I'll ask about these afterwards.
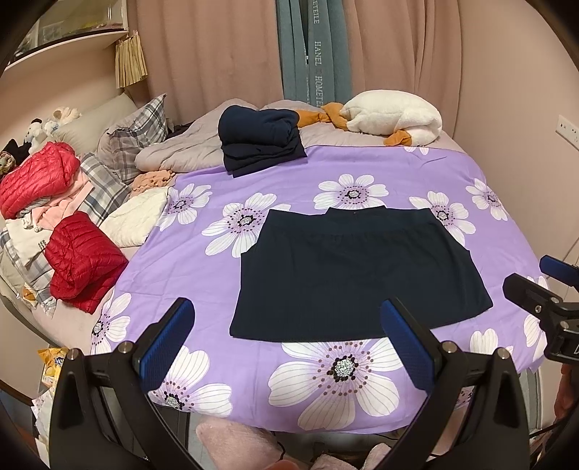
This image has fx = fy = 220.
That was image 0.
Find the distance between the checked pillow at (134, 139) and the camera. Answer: Around 86.8 cm
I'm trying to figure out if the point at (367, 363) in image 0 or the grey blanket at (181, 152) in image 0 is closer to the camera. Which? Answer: The point at (367, 363) in image 0
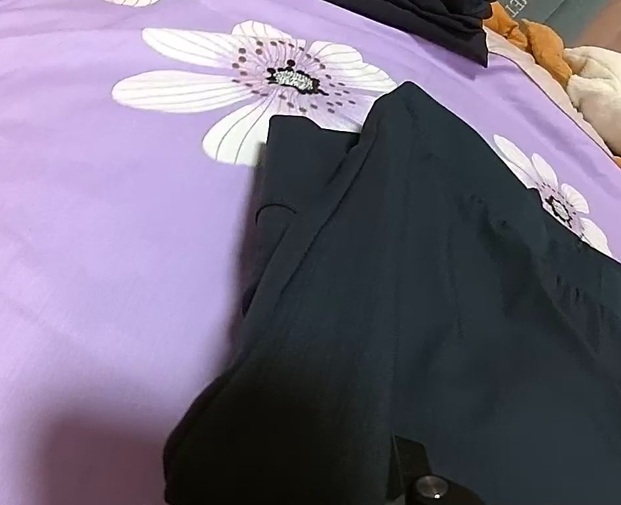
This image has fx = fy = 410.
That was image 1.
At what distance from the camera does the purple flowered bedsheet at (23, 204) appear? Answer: Around 15.5 cm
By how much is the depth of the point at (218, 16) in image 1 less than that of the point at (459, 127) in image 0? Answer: 84.8 cm
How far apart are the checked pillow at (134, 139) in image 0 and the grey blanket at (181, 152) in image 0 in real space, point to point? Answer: Around 33.1 cm
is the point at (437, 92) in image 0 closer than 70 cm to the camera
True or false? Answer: False
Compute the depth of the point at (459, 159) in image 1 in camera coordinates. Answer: Around 27.8 cm
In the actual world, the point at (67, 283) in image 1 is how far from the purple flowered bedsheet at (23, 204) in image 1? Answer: Around 5.1 cm
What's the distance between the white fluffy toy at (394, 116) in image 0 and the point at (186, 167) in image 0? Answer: Around 91.7 cm
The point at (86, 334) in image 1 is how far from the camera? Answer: Around 13.7 cm
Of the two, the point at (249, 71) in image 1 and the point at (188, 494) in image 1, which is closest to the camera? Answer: The point at (188, 494) in image 1
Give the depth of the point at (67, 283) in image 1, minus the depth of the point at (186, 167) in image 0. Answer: -71.5 cm
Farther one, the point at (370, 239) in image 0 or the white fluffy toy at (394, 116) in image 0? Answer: The white fluffy toy at (394, 116) in image 0
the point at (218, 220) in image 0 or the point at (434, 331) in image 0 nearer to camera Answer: The point at (434, 331) in image 0
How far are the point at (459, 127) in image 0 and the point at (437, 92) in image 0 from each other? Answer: Around 33.1 cm
